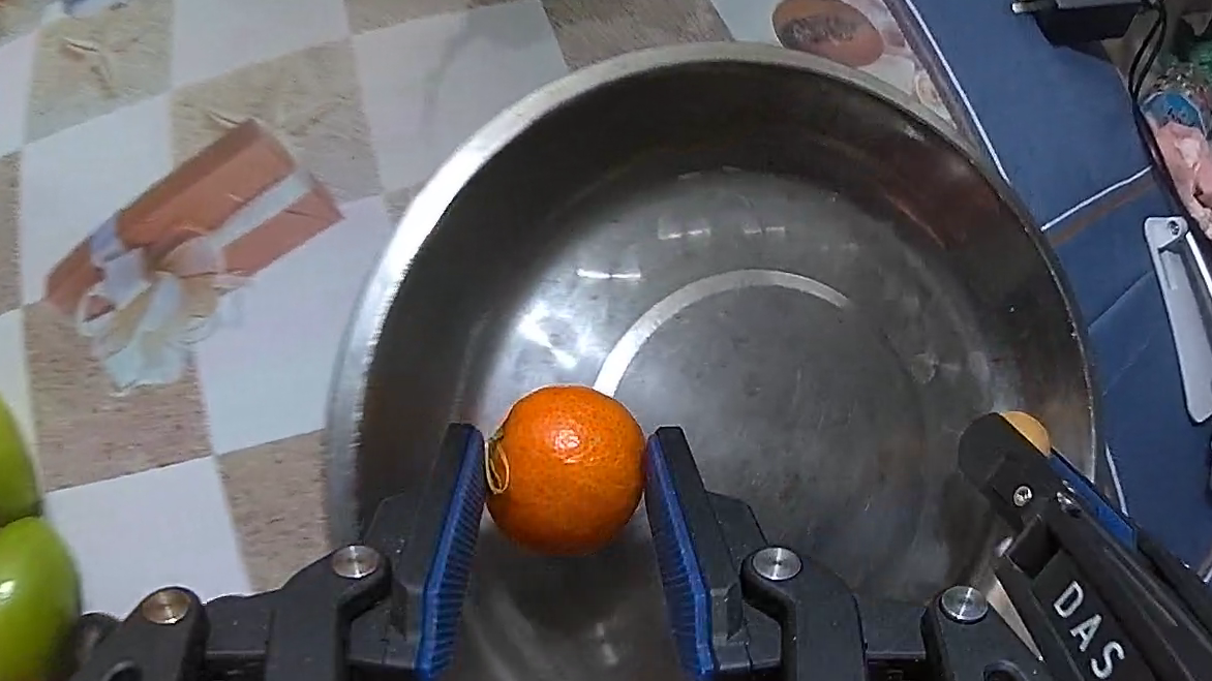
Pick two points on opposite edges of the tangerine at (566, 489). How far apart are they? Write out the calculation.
True size ~ 3.5 cm
Opposite edges: (566, 385), (566, 554)
Size in the image = 554 - 385 = 169 px
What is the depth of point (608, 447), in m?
0.121
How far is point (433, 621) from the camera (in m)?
0.067
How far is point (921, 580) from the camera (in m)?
0.165
